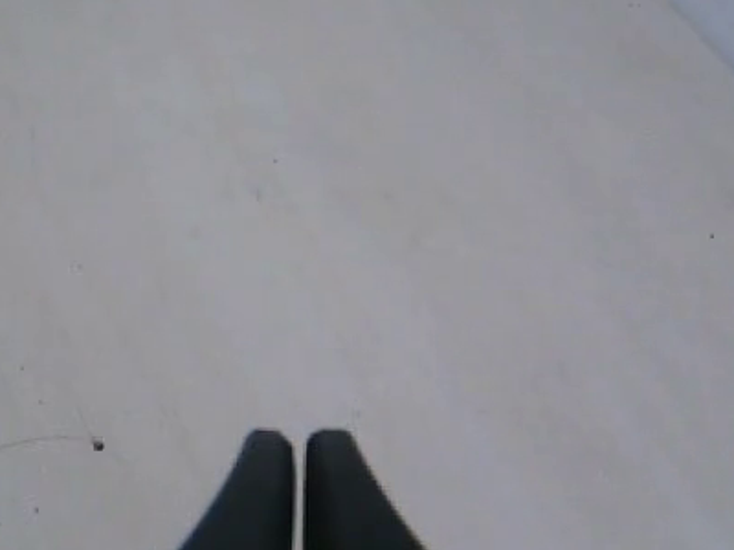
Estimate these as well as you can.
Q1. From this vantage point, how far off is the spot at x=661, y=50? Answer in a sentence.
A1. The scene depth at the spot at x=661, y=50 is 63.9 cm.

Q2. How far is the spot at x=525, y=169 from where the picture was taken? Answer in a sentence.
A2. From the lens, the spot at x=525, y=169 is about 49.8 cm away.

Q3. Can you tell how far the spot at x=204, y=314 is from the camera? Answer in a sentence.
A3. The scene depth at the spot at x=204, y=314 is 35.9 cm.

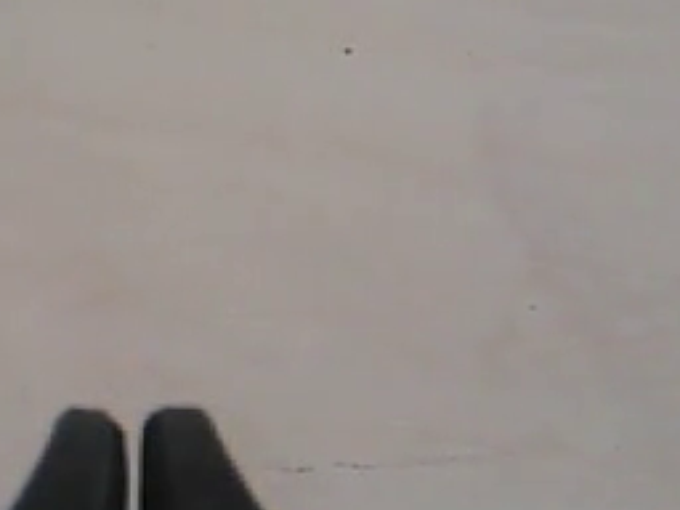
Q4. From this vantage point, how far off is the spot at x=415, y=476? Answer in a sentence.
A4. The scene depth at the spot at x=415, y=476 is 36.9 cm.

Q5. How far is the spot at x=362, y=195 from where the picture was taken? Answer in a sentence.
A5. From the lens, the spot at x=362, y=195 is about 46.7 cm away.

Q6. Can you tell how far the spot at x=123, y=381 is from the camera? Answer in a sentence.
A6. The scene depth at the spot at x=123, y=381 is 37.3 cm.

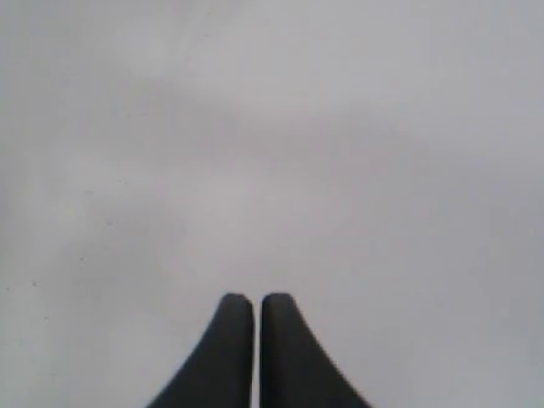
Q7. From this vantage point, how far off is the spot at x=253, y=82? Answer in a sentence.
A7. The scene depth at the spot at x=253, y=82 is 65.0 cm.

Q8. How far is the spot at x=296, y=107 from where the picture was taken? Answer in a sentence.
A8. From the lens, the spot at x=296, y=107 is about 63.6 cm away.

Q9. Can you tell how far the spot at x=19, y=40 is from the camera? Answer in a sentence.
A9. The scene depth at the spot at x=19, y=40 is 71.0 cm.

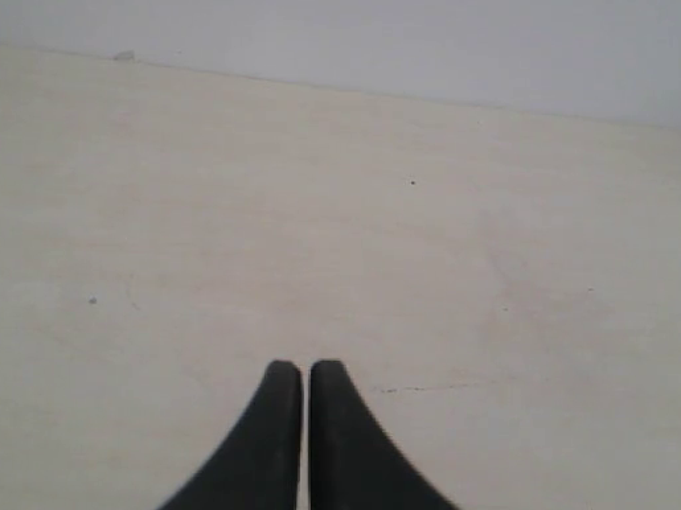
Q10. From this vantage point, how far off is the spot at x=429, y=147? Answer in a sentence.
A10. The scene depth at the spot at x=429, y=147 is 60.6 cm.

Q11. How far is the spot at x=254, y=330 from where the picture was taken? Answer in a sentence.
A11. From the lens, the spot at x=254, y=330 is about 38.0 cm away.

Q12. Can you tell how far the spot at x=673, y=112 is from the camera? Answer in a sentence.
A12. The scene depth at the spot at x=673, y=112 is 68.8 cm.

